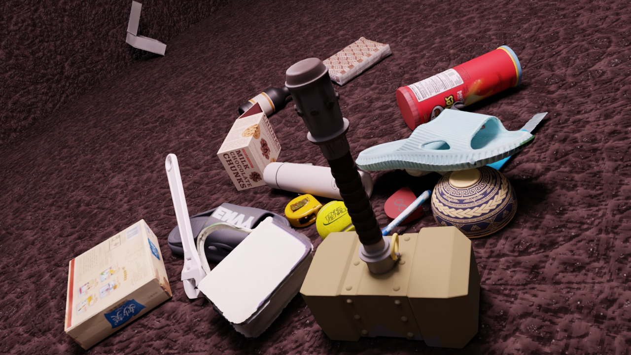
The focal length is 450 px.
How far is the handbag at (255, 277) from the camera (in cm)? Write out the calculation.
Edges: (220, 314), (301, 233)
Real size across the line of sight ≈ 16.6 cm
Size in the image = √((301 − 220)² + (314 − 233)²) = 115 px
Depth = focal length × real size ÷ size in the image = 450 × 16.6 ÷ 115 = 65.0 cm
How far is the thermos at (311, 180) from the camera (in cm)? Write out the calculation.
Edges: (263, 173), (372, 188)
Real size across the line of sight ≈ 19.7 cm
Size in the image = √((372 − 263)² + (188 − 173)²) = 110 px
Depth = focal length × real size ÷ size in the image = 450 × 19.7 ÷ 110 = 80.6 cm
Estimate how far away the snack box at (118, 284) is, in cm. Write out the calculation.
Edges: (64, 316), (162, 255)
Real size across the line of sight ≈ 19.9 cm
Size in the image = √((162 − 64)² + (316 − 255)²) = 115 px
Depth = focal length × real size ÷ size in the image = 450 × 19.9 ÷ 115 = 77.9 cm
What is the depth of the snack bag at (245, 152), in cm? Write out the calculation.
Edges: (232, 125), (265, 184)
Real size across the line of sight ≈ 14.6 cm
Size in the image = √((265 − 232)² + (184 − 125)²) = 68 px
Depth = focal length × real size ÷ size in the image = 450 × 14.6 ÷ 68 = 96.6 cm
